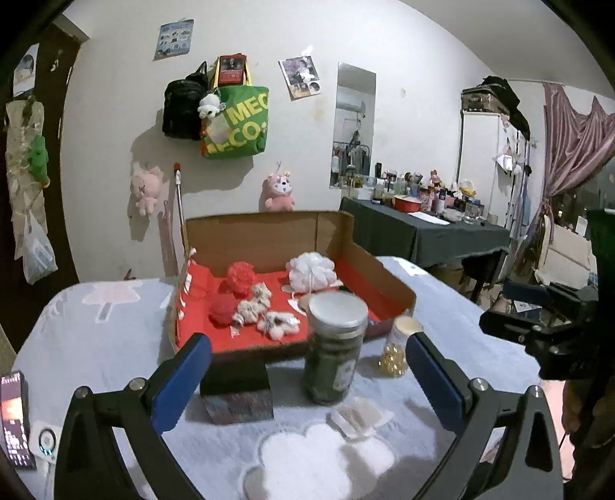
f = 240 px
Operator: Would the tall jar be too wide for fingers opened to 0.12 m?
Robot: No
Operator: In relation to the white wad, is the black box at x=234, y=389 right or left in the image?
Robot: left
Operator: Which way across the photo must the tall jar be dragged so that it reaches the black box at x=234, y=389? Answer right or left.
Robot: left
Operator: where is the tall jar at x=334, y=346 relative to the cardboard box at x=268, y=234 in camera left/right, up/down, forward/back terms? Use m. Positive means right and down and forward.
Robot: 0.107, 0.139, -0.291
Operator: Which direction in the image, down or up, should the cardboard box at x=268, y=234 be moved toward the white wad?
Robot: down
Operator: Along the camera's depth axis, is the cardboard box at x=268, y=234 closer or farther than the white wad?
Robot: farther
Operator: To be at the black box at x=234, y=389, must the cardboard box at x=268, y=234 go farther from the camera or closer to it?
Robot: closer
